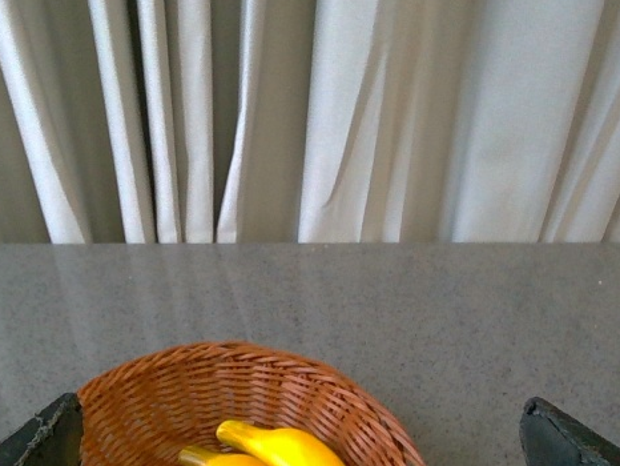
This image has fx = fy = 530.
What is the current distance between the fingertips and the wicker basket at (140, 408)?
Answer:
11.2in.
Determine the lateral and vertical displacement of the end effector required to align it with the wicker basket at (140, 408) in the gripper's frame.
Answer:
3.5in to the left, 7.1in down.
